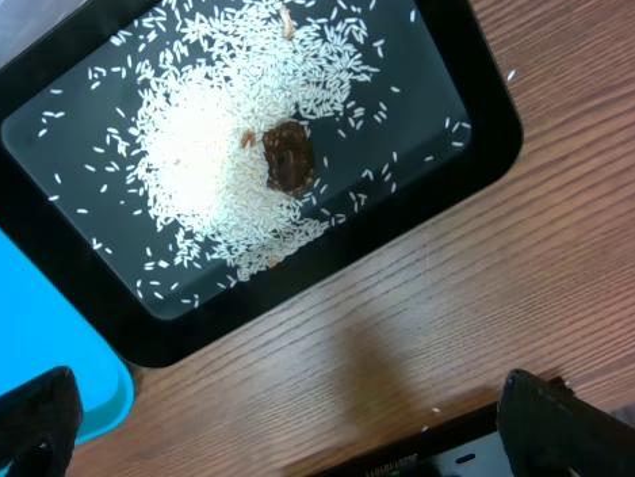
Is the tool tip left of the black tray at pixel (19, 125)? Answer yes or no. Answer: No.
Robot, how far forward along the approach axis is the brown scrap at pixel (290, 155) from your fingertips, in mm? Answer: I'd say 175 mm.
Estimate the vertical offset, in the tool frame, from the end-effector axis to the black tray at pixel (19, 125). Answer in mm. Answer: Move the gripper 21 mm up.
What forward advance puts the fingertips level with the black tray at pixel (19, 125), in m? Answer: 0.190 m from the fingertips.
